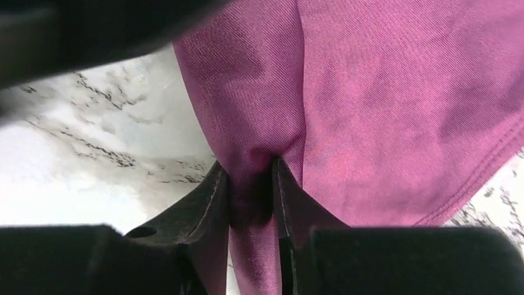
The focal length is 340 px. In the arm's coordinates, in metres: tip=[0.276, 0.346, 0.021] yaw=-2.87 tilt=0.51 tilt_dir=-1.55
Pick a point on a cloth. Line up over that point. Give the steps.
Cloth: at (381, 68)
Spot straight below the gripper: (253, 167)
Offset right in the picture ≈ 0.057 m
Offset up in the picture ≈ 0.040 m
Picture right, in the arm's axes = (cos(yaw), sin(yaw)) = (cos(-2.87), sin(-2.87)) = (-0.963, -0.268)
Picture up, in the arm's axes = (-sin(yaw), cos(yaw)) = (0.268, -0.963)
Move = offset right × picture right + offset up × picture up = 0.057 × (-0.963, -0.268) + 0.040 × (0.268, -0.963) = (-0.044, -0.054) m
New position = tip + move = (0.276, 0.346) + (-0.044, -0.054) = (0.232, 0.292) m
Length of the move = √((-0.044)² + (-0.054)²) = 0.070 m
Lined up before moving (within 0.02 m)? 0.070 ≥ 0.02, so no
